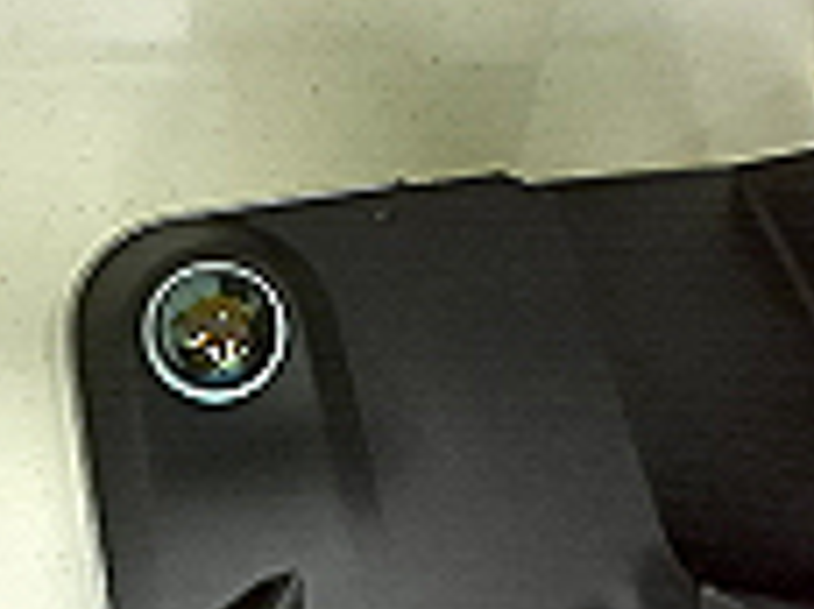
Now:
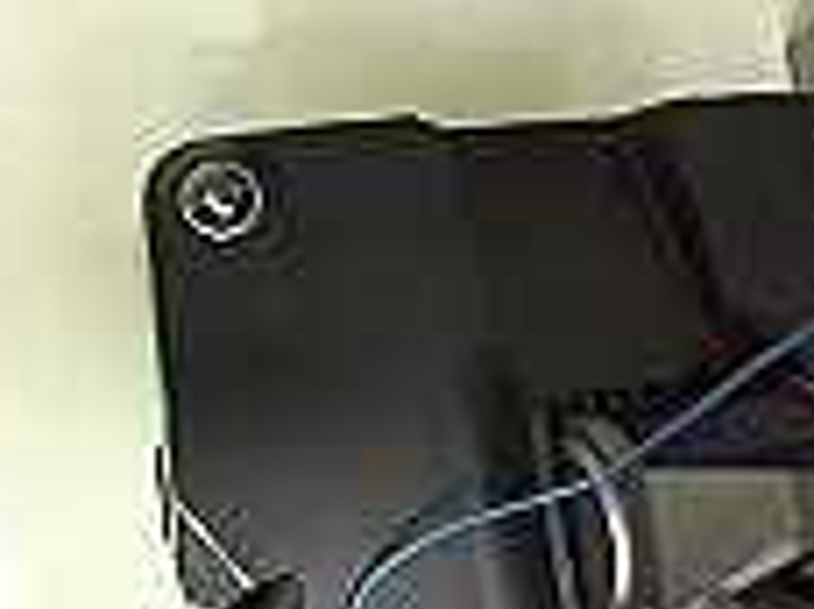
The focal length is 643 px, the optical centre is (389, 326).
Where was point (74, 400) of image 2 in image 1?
out of view
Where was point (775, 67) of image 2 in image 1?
[810, 93]
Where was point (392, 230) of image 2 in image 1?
[499, 365]
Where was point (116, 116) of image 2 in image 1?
[13, 144]
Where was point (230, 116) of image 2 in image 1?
[178, 146]
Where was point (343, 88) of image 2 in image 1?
[329, 109]
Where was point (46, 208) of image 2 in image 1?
out of view
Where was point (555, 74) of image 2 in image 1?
[582, 97]
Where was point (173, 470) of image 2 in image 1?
out of view
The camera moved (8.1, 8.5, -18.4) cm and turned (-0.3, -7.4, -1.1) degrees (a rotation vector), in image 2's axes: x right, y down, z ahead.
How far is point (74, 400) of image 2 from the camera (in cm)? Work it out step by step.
Match in image 1: out of view, so can't triangulate
Depth by eye: about 67.3 cm
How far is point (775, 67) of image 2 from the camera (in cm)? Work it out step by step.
Match in image 1: (810, 93)
Lens distortion: small
Without the rotation = (810, 93) rotated by (0.3, 7.4, 1.1) degrees = (947, 75)
Parallax in x = 947 - 775 = 172 px
Pixels from centre = 947 - 389 = 558 px
Depth = (focal length * move right - pixels from centre * move ahead) / parallax = (643 * 8.1 - 558 * (-18.4)) / 172 = (5208.3 - (-10267.2)) / 172 = 15475.5 / 172 = 90.0 cm
